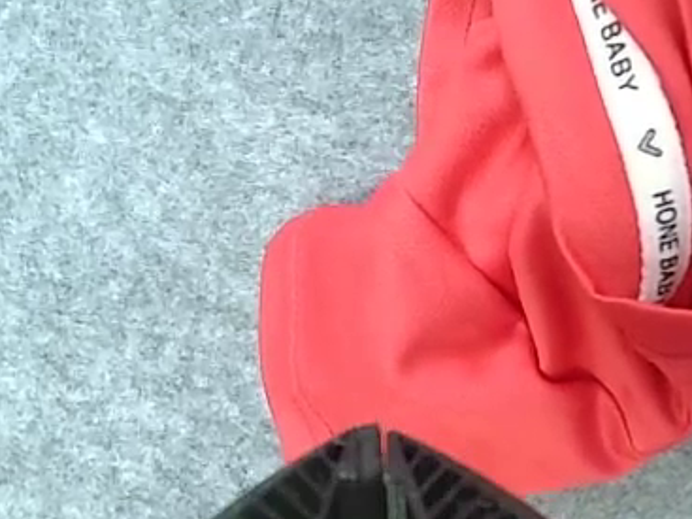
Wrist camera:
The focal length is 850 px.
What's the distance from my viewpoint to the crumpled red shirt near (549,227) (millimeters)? 161 millimeters.
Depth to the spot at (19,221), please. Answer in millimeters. 253 millimeters.
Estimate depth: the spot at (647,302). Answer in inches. 5.7 inches.
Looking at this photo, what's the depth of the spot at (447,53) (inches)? 8.2 inches.
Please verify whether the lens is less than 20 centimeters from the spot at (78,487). Nope.
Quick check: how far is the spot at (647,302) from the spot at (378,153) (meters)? 0.096 meters.
